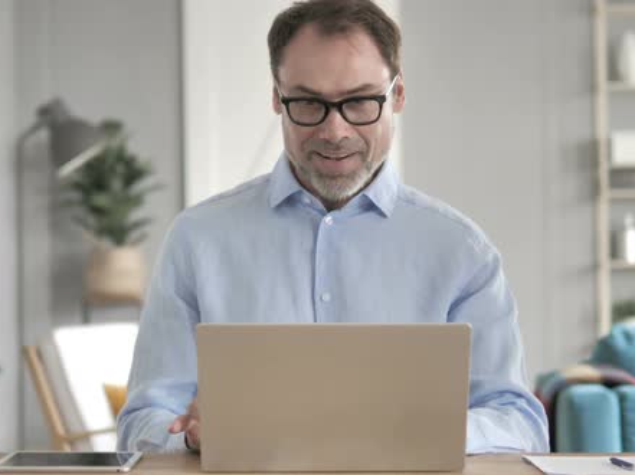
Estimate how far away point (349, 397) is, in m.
2.257
